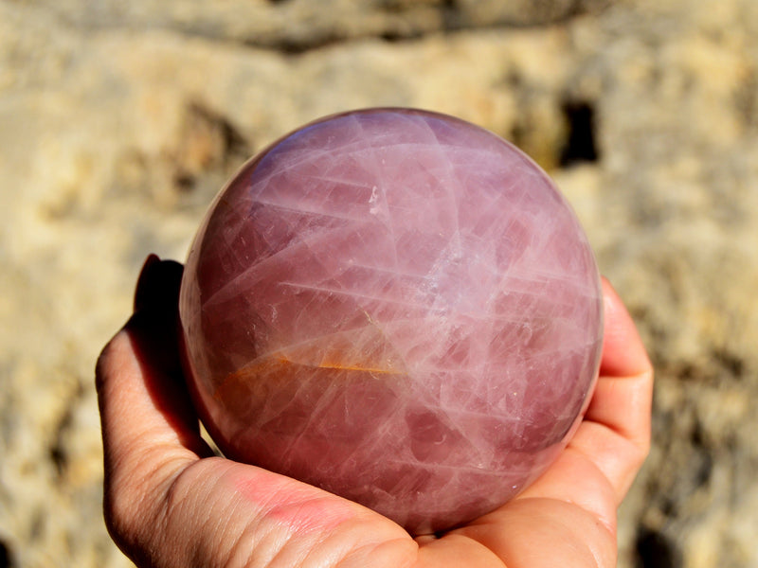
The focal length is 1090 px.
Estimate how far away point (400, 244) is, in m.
0.235
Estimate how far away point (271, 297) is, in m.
0.237
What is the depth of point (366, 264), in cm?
23.4
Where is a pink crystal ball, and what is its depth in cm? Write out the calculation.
Position in the image: (393, 316)
Edges: (206, 220), (581, 410)
Size in pixels = √((581 − 206)² + (410 − 220)²) = 420 px
Real size ≈ 9.3 cm
Depth = focal length × real size ÷ size in pixels = 1090 × 9.3 ÷ 420 = 24.1 cm
